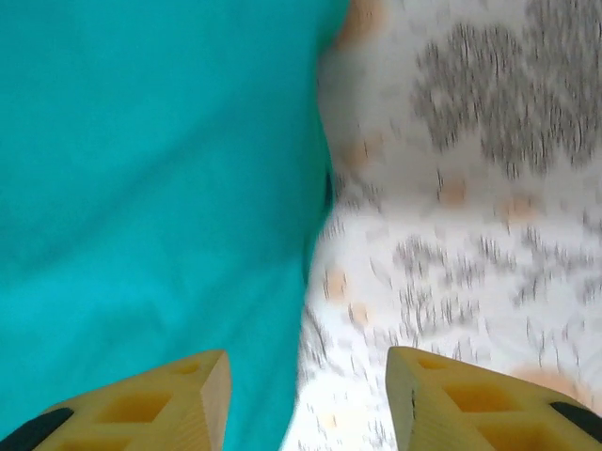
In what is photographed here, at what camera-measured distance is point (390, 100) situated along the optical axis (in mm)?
172

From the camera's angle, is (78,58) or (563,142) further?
(78,58)

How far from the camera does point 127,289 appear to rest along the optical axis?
0.191 meters

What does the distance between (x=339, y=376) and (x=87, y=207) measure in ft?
0.516

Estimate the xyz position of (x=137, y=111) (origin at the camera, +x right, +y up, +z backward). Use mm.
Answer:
(-86, 59, -190)

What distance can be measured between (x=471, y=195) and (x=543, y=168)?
32 mm

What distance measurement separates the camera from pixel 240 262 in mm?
182

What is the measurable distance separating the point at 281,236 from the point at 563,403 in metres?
0.132

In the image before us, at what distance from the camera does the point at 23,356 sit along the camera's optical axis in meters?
0.199

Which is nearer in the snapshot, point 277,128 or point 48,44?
point 277,128

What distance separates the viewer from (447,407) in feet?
0.207

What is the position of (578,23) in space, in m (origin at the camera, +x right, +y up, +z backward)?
(0.119, 0.087, -0.157)

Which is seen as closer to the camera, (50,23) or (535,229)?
(535,229)

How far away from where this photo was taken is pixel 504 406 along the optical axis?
6.6 centimetres

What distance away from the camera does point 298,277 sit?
0.586ft

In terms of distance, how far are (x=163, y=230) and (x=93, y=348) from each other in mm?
74

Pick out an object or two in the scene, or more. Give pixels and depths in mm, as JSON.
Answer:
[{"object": "bare tablecloth", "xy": [470, 207], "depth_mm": 166}]

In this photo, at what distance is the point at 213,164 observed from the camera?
18.3 centimetres
